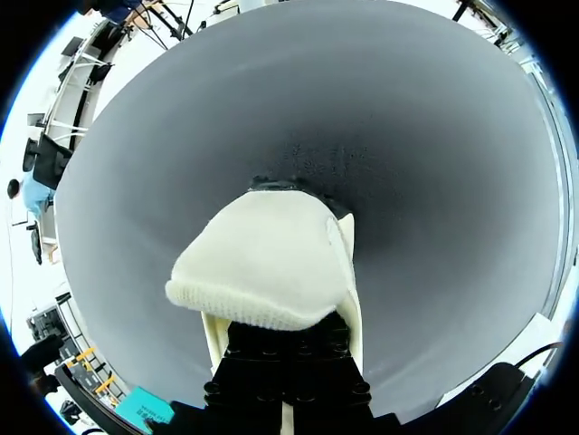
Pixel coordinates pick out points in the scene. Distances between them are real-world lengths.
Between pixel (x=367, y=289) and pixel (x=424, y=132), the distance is 0.15 m.
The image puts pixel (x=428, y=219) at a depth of 0.13 m.
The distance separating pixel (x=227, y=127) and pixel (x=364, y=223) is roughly 0.14 m.
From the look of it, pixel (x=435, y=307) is 0.14 m from the camera.
